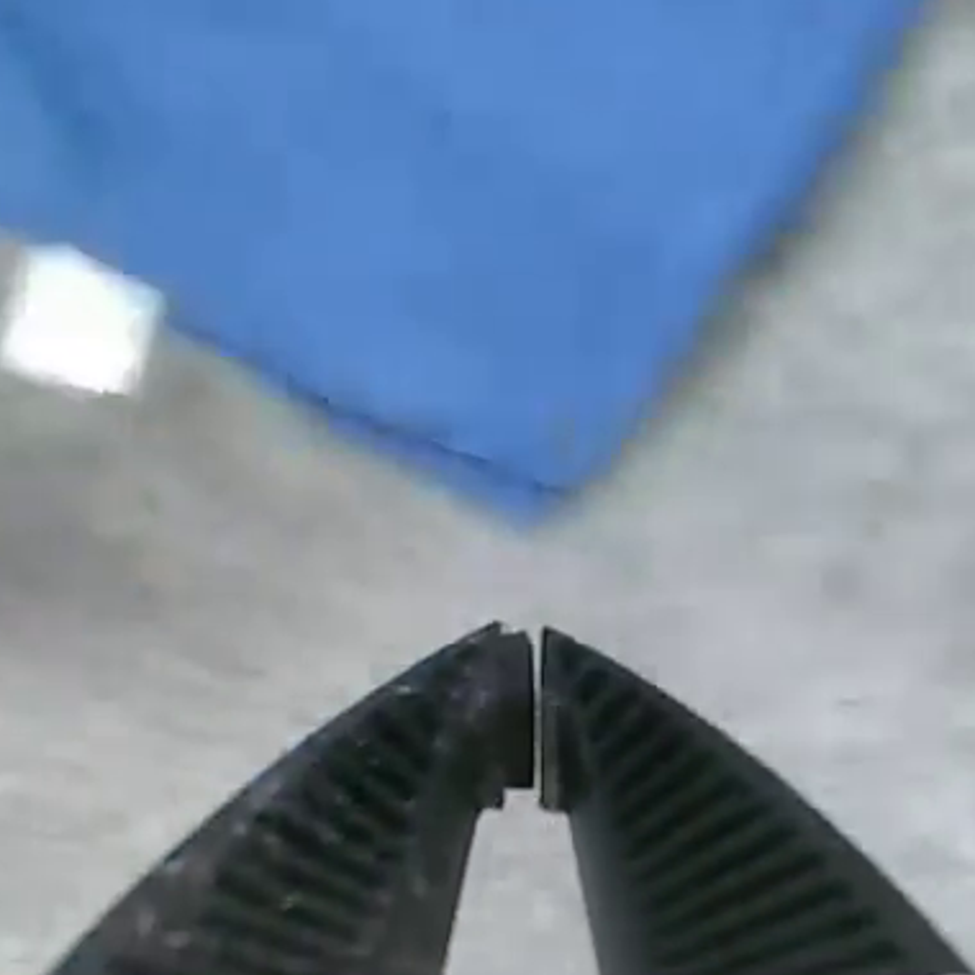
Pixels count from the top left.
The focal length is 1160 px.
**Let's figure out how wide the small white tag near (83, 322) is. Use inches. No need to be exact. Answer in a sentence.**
The real width of the small white tag near (83, 322) is roughly 1 inch.

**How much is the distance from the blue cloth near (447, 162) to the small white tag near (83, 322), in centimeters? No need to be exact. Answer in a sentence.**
The vector from the blue cloth near (447, 162) to the small white tag near (83, 322) has a length of 6 centimeters.

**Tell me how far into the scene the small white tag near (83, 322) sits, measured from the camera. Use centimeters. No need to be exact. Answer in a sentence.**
The distance from the camera to the small white tag near (83, 322) is 18 centimeters.

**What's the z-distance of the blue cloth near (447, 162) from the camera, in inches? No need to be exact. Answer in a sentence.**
In camera coordinates, the blue cloth near (447, 162) has a depth of 7 inches.

